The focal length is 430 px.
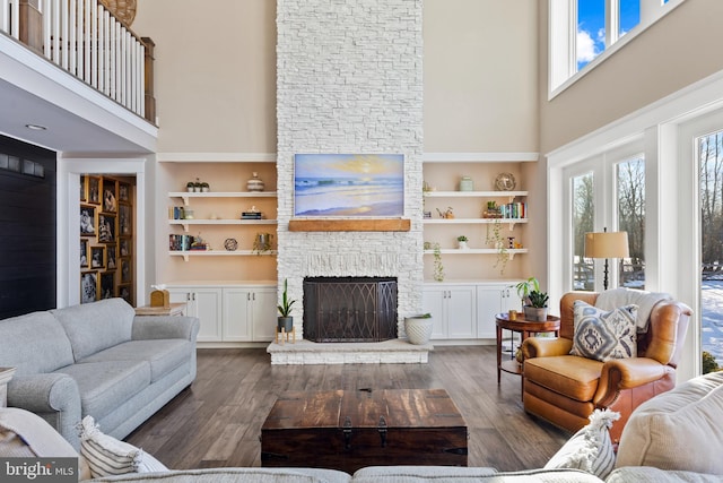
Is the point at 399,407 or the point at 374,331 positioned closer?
the point at 399,407

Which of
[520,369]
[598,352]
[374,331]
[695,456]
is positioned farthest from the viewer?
[374,331]

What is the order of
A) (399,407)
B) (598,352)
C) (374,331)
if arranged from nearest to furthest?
1. (399,407)
2. (598,352)
3. (374,331)

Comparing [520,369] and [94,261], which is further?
[94,261]

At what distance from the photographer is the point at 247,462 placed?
2562 millimetres

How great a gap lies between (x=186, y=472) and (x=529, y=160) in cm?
562

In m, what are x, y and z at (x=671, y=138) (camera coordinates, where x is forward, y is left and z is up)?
(3.34, -2.44, 0.81)

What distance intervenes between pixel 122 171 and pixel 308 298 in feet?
9.68

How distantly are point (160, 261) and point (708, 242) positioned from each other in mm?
5735

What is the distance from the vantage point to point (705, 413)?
99cm

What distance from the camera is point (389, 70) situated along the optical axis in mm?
5219

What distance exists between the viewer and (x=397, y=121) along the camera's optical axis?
5238mm

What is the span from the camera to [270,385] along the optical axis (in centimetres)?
406

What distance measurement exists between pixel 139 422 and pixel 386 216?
3.32 meters

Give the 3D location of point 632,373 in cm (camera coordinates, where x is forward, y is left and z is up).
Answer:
(262, -166, -81)

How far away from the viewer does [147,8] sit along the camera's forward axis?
558 centimetres

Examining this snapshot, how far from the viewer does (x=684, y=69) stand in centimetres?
308

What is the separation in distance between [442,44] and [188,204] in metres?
4.06

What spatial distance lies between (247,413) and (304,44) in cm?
418

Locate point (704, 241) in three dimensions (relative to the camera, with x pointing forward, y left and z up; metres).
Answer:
(3.14, -2.53, 0.00)

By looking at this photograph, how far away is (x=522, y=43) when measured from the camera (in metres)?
5.63

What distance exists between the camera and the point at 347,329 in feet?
16.6

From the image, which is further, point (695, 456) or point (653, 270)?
point (653, 270)
